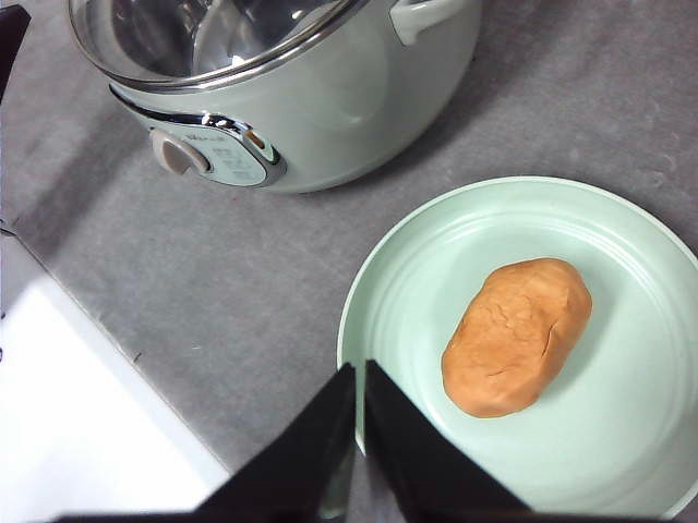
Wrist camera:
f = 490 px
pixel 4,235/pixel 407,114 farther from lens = Pixel 4,235.
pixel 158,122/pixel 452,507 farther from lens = Pixel 158,122.
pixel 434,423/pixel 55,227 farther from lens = Pixel 55,227.
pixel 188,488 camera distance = 32.6 cm.
